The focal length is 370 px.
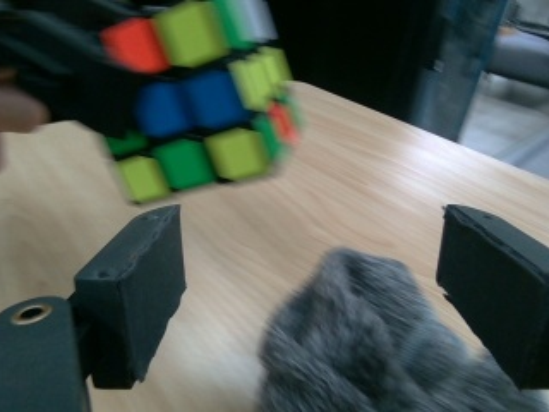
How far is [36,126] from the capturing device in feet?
0.619

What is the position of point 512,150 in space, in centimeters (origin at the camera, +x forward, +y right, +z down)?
(194.7, 126.3, -29.7)

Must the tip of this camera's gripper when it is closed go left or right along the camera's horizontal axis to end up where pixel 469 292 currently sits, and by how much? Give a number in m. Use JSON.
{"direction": "right", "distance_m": 0.035}

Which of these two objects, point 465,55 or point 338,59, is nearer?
point 338,59

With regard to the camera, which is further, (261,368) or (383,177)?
(383,177)

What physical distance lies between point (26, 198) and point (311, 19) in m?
1.283

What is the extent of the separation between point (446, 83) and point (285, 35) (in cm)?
75.1

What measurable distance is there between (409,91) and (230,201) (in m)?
1.235

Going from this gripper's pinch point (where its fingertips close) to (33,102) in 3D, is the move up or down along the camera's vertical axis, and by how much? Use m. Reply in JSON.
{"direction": "up", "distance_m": 0.057}

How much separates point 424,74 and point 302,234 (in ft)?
4.186

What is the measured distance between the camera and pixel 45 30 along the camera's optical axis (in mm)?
106

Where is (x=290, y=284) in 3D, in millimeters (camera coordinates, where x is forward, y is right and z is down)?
(256, 11, 54)

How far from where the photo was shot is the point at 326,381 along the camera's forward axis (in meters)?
0.145

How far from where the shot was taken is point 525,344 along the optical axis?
67mm

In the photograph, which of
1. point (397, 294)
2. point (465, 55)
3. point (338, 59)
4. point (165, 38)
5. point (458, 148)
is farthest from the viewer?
point (465, 55)

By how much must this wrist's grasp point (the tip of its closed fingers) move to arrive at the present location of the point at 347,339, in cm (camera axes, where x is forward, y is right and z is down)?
(4.0, 1.9, 4.8)

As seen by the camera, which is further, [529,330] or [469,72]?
[469,72]

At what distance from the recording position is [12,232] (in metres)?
0.282

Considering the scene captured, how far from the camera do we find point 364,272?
18.5 centimetres

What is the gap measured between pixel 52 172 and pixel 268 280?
244 mm

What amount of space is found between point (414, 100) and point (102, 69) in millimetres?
1445

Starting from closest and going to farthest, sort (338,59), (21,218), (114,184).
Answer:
(21,218) < (114,184) < (338,59)

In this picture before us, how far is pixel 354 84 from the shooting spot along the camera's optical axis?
4.621 ft

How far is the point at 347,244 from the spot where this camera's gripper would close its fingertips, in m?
0.190

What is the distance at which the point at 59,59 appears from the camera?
0.352 ft

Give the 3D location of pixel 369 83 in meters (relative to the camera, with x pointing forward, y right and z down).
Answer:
(1.377, 0.355, -0.456)

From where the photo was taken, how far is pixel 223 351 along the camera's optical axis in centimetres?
21.0
